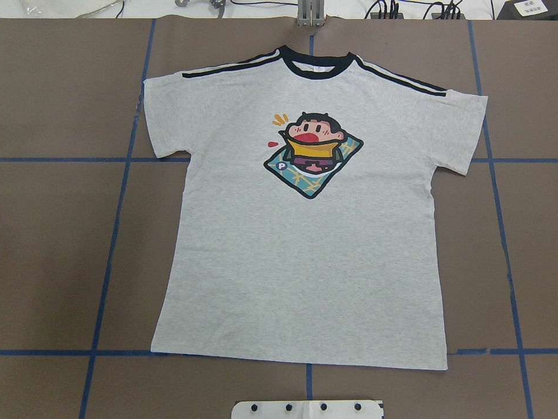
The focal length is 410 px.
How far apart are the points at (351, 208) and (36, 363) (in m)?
0.659
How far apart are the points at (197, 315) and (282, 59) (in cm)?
61.7
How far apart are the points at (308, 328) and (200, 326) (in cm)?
20.3
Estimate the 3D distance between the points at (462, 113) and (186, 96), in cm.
64.4
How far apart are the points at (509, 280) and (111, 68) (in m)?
1.017
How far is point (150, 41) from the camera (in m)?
1.012
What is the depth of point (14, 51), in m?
0.995
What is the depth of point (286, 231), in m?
0.838
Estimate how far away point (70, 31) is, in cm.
102.4
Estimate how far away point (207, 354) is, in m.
0.755
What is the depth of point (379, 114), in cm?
93.4
